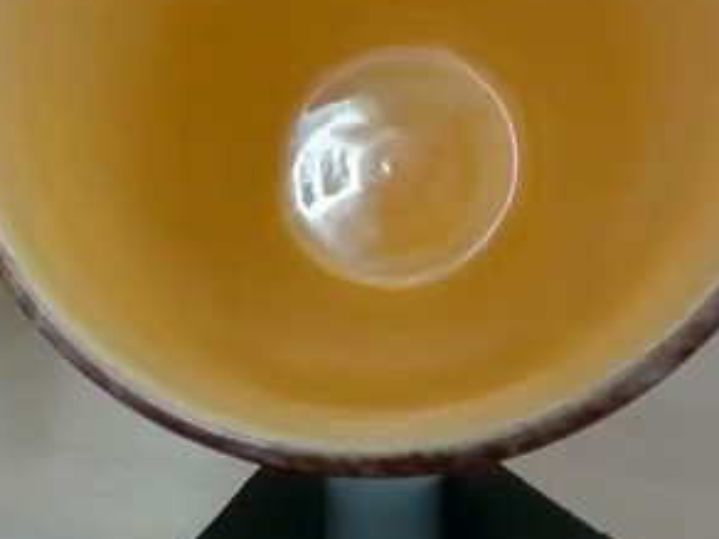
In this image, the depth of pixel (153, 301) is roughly 0.09 meters.
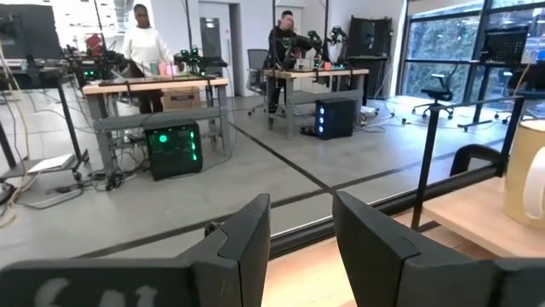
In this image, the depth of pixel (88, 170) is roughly 2.60 meters.
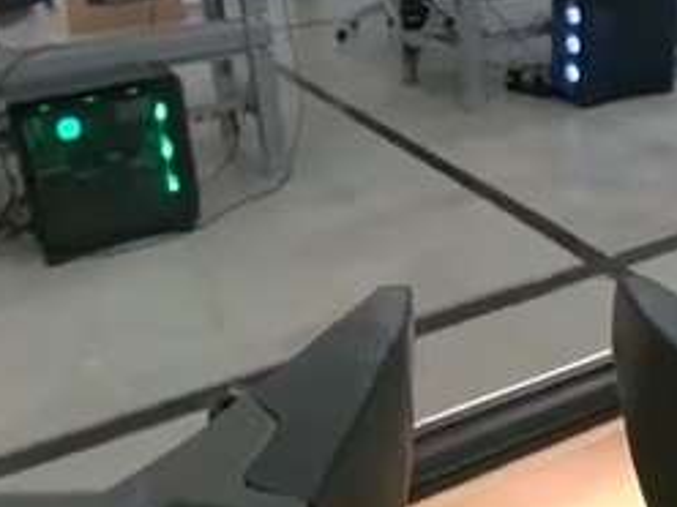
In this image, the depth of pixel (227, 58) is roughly 2.75 meters.
